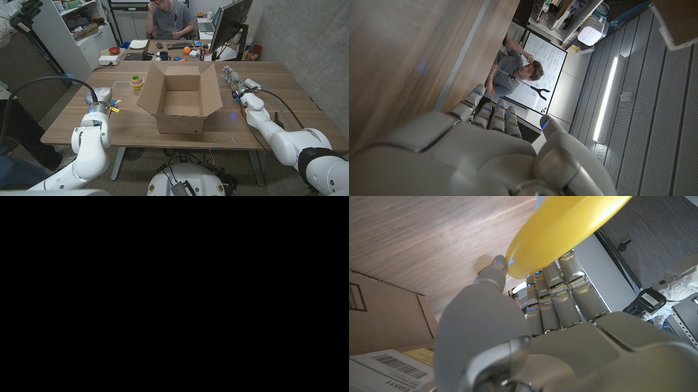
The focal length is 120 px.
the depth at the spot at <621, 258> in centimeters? about 159 centimetres
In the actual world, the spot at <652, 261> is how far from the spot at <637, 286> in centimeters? about 36 centimetres
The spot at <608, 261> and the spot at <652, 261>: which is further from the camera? the spot at <608, 261>
